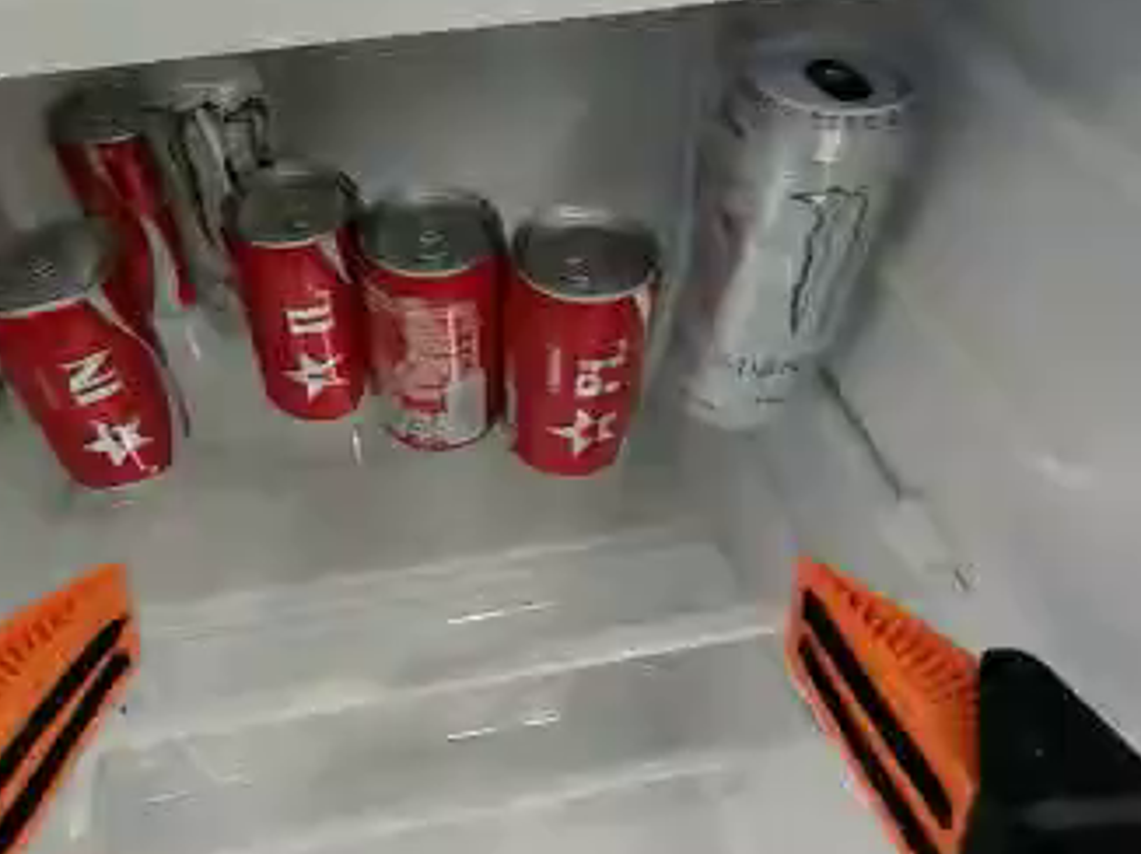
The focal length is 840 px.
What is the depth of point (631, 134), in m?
0.47
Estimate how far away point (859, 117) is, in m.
0.27
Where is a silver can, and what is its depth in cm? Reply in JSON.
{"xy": [806, 148], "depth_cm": 27.4}
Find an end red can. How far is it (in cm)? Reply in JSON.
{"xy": [82, 365], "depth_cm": 31.0}
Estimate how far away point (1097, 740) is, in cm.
11.6
